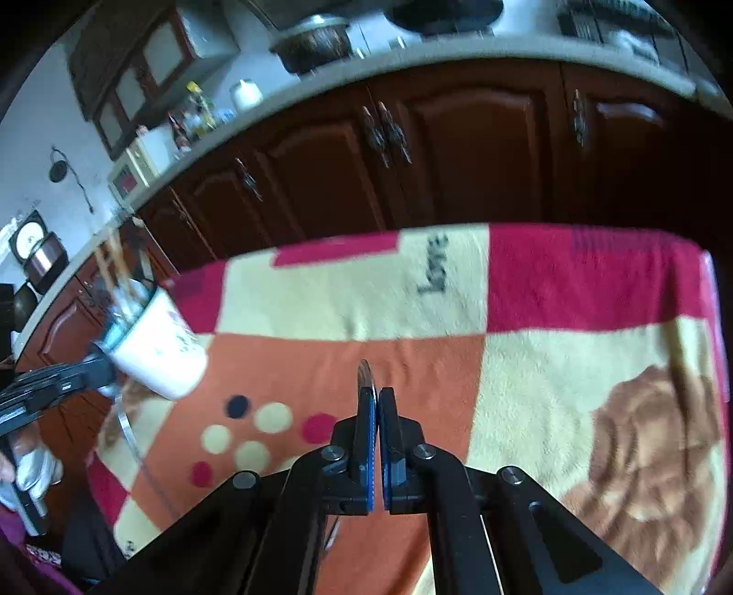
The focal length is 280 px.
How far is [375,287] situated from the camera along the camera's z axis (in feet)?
0.875

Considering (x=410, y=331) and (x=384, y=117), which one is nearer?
(x=410, y=331)

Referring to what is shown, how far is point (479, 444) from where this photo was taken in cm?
16.9

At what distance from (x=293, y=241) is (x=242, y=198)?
0.221 metres

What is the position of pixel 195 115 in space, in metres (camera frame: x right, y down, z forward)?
(-0.756, -0.914, 0.794)

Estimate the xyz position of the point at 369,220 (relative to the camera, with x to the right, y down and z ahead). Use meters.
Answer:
(0.000, -0.276, 0.708)

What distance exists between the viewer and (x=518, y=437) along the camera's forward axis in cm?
16.1

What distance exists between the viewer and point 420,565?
4.84 inches

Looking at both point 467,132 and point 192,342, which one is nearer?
point 192,342

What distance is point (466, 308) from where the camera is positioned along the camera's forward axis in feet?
0.742

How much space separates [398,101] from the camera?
44.2 centimetres

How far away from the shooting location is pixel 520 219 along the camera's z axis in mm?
564

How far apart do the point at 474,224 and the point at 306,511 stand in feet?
2.263

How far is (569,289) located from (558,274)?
16mm

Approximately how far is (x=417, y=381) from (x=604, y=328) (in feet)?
0.544

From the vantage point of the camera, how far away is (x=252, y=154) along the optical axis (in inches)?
24.30

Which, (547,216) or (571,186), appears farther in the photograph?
(547,216)

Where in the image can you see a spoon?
(365, 377)
